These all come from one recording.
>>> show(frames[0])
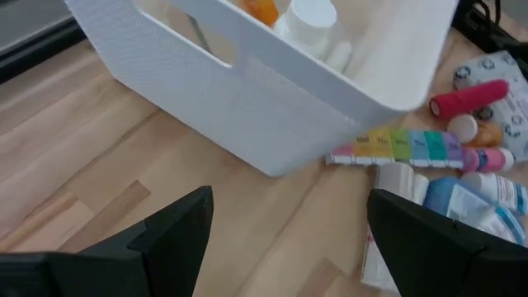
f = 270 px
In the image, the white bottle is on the right.
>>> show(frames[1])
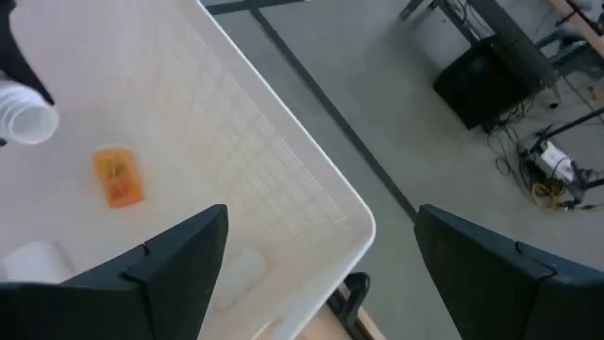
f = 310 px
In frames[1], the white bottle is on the left.
